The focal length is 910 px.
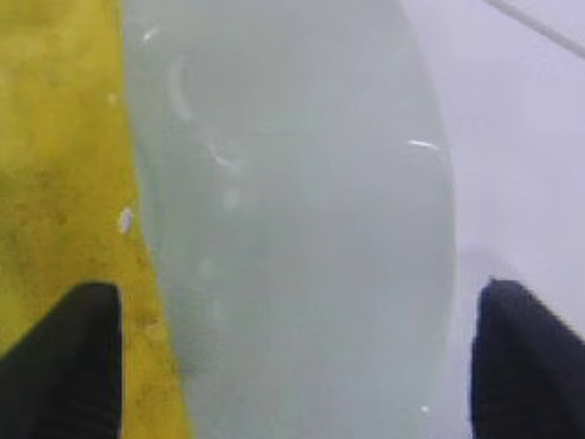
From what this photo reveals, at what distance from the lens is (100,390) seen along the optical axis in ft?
0.36

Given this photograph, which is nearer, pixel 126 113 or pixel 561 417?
pixel 561 417

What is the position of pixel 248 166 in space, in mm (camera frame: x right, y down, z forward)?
(-13, -15, 262)

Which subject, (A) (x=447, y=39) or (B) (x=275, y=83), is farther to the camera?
(A) (x=447, y=39)

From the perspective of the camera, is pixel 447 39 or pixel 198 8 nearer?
pixel 198 8

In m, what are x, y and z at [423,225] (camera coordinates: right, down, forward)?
(0.036, 0.002, 0.253)

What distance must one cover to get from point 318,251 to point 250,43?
0.205 ft

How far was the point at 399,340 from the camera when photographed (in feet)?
0.85

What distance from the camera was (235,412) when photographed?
0.881 feet

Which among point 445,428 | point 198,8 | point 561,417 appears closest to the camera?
point 561,417

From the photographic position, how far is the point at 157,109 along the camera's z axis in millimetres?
251

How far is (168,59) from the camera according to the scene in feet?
0.82

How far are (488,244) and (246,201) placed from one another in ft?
0.35

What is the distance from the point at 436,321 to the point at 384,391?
1.01 inches

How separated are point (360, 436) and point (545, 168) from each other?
0.446 feet

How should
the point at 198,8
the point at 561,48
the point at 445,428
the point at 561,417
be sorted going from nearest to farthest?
the point at 561,417
the point at 198,8
the point at 445,428
the point at 561,48

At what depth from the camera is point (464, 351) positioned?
320 mm

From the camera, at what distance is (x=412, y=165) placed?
0.25 m

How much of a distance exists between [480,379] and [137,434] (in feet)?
0.35

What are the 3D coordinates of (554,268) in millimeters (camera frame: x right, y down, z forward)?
(99, 18, 348)

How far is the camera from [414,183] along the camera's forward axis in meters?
0.25

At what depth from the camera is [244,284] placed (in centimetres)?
26.3

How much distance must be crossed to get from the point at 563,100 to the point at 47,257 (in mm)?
226
